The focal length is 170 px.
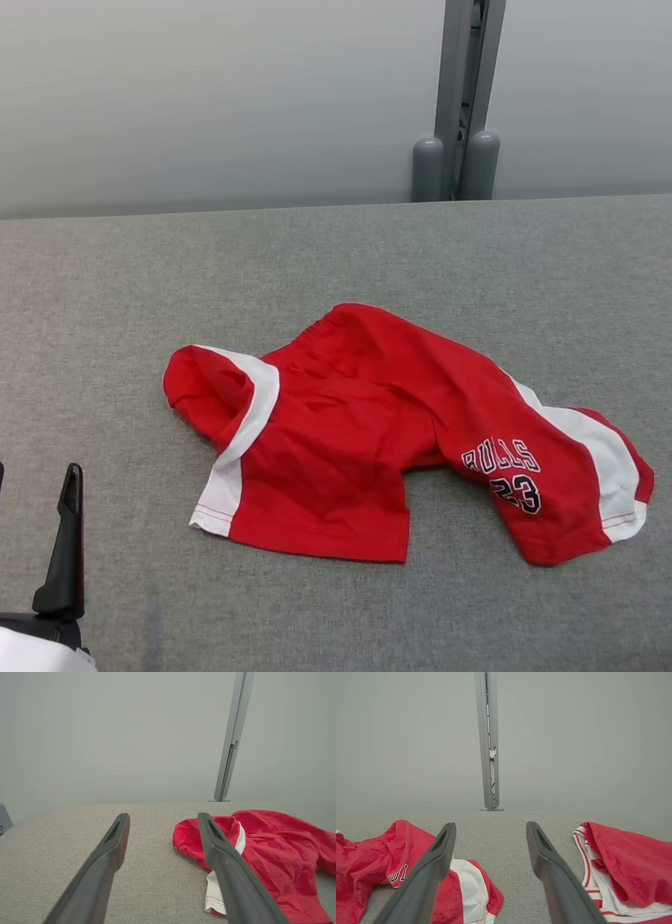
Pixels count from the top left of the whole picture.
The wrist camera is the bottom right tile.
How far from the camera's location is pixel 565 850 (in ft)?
1.07

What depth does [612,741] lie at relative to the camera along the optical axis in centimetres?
69.9

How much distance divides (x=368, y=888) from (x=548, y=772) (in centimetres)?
68.7

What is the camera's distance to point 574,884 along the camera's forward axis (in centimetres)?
6.6

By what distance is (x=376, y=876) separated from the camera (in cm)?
21.8

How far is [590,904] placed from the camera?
0.193ft

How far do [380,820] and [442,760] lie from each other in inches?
14.14

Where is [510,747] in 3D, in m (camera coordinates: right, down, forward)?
(0.021, -0.200, 0.713)

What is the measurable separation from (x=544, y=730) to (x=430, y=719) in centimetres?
43.4

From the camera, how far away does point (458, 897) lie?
200mm

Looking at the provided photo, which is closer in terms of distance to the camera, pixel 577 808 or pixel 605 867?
pixel 605 867

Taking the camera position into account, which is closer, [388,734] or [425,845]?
[425,845]

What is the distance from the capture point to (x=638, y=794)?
77.5 centimetres

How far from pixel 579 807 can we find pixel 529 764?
0.981 ft

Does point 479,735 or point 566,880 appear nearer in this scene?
point 566,880

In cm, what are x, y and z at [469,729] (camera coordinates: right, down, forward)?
(-13.9, -26.3, 68.5)

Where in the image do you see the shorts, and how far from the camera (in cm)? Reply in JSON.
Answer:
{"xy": [344, 868], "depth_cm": 20.9}

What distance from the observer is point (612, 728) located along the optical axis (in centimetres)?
68.3
